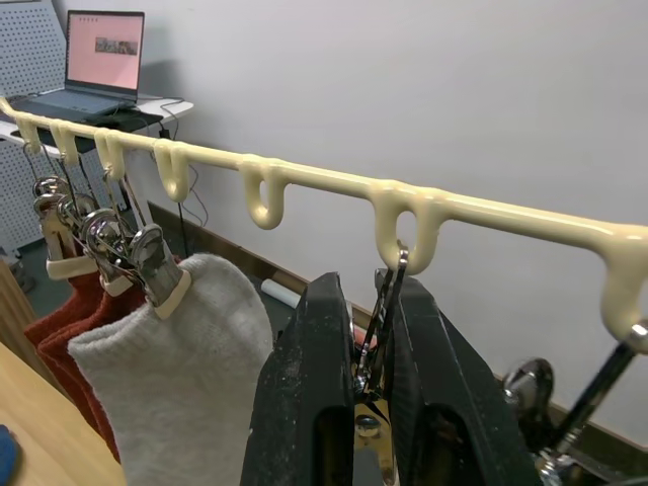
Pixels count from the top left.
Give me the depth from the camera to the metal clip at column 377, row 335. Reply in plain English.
0.081 m, roughly.

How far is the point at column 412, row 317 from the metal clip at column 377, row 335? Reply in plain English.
Approximately 0.010 m.

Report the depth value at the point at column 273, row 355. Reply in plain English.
I'd say 0.070 m.

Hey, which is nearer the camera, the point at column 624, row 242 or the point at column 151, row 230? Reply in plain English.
The point at column 624, row 242 sits closer.

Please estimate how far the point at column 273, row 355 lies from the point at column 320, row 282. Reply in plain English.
They're about 0.021 m apart.

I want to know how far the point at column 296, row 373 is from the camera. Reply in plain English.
Looks like 0.064 m.

